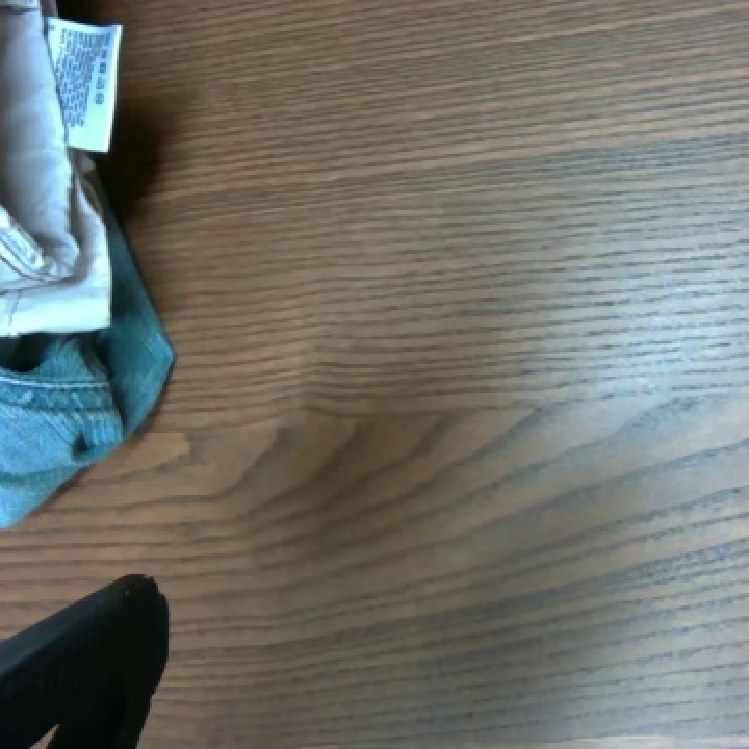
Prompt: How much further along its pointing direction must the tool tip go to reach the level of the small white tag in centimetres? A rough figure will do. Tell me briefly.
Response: About 15 cm along the axis.

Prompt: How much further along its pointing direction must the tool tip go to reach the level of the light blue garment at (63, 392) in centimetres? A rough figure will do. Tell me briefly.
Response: About 11 cm along the axis.

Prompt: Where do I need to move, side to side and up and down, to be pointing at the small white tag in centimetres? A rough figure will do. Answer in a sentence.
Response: Correction is 11 cm left and 7 cm up.

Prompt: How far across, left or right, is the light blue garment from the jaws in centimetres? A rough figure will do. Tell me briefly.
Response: Something like 13 cm left.

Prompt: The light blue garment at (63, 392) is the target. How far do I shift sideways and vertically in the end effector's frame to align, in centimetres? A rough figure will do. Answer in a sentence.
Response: It's 13 cm left and 2 cm down.

